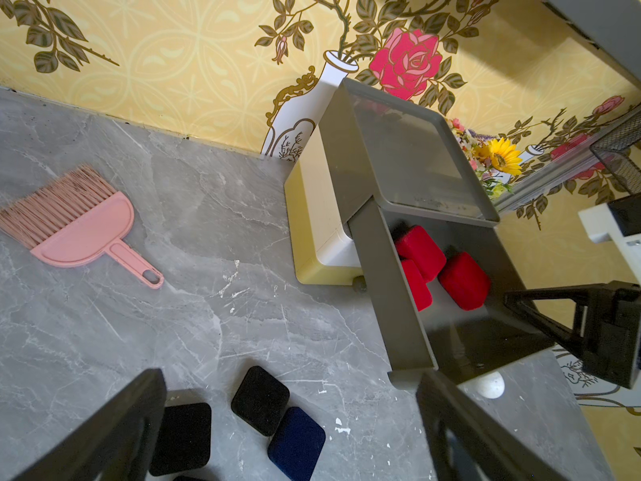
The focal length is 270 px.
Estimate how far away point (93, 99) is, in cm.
44.1
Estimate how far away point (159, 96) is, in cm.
44.8
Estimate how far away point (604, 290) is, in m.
0.240
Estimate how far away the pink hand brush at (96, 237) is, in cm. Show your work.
Actual size ≈ 19.2 cm
Edge pixels: (36, 191), (160, 286)
Apparent size = sqrt((160 - 36)^2 + (286 - 191)^2) = 156 px
Depth = focal length * actual size / apparent size = 270 * 19.2 / 156 = 33.2 cm
